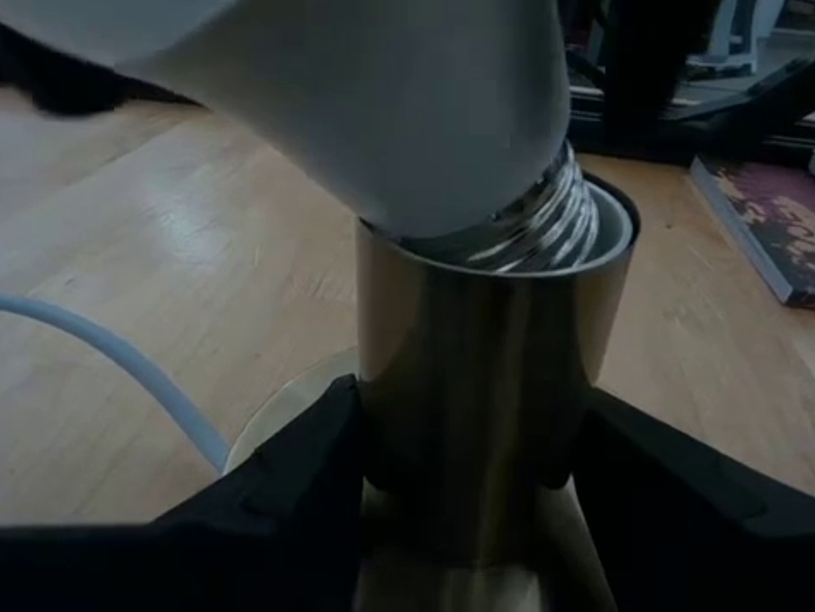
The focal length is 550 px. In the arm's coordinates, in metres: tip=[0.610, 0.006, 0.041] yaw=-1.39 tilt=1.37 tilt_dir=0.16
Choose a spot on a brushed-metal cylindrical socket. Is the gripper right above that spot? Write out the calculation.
Brushed-metal cylindrical socket: pixel (493, 391)
Where the gripper would land: (450, 511)
Gap right in the picture ~ -0.003 m
Gap up in the picture ~ -0.027 m (measured in the arm's xy plane; from this camera angle, the point appears above the landing spot)
Picture right, in the arm's axes = (cos(yaw), sin(yaw)) = (cos(-1.39), sin(-1.39)) = (0.180, -0.984)
Picture up, in the arm's axes = (-sin(yaw), cos(yaw)) = (0.984, 0.180)
Move = gap right * picture right + gap up * picture up = -0.003 * (0.180, -0.984) + (-0.027) * (0.984, 0.180) = (-0.027, -0.002) m
Goal = tip + move = (0.610, 0.006) + (-0.027, -0.002) = (0.583, 0.004) m
Distance to move = sqrt((-0.027)**2 + (-0.002)**2) = 0.027 m
Lined up (within 0.02 m)? 0.027 >= 0.02, so no
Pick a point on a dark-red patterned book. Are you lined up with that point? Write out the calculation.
Dark-red patterned book: pixel (798, 229)
Where the gripper would land: (450, 511)
Gap right in the picture ~ 0.164 m
Gap up in the picture ~ 0.146 m
Picture right, in the arm's axes = (cos(yaw), sin(yaw)) = (cos(-1.39), sin(-1.39)) = (0.180, -0.984)
Picture up, in the arm's axes = (-sin(yaw), cos(yaw)) = (0.984, 0.180)
Move = gap right * picture right + gap up * picture up = 0.164 * (0.180, -0.984) + 0.146 * (0.984, 0.180) = (0.173, -0.135) m
Goal = tip + move = (0.610, 0.006) + (0.173, -0.135) = (0.783, -0.129) m
Distance to move = sqrt(0.173**2 + (-0.135)**2) = 0.219 m
Lined up (within 0.02 m)? 0.219 >= 0.02, so no
